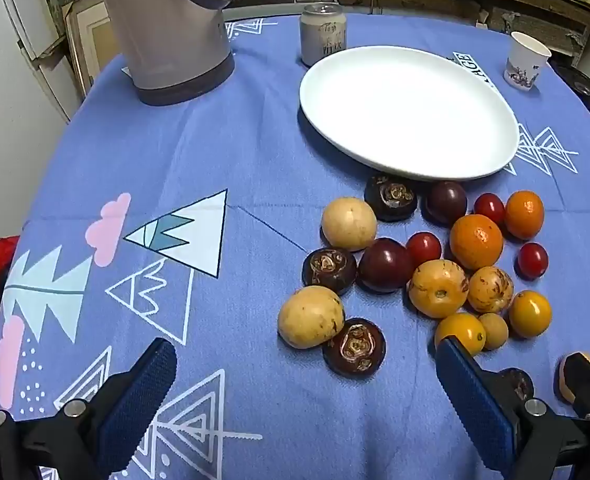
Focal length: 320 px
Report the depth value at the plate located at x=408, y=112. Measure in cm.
34.9 cm.

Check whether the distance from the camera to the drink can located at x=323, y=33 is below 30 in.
Yes.

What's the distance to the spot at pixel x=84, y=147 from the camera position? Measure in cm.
37.3 cm.

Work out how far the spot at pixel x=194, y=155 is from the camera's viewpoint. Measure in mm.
342 mm.

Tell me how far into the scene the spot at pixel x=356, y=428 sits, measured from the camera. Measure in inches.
7.7 in.

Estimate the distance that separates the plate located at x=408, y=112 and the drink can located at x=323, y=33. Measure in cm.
15.8 cm.

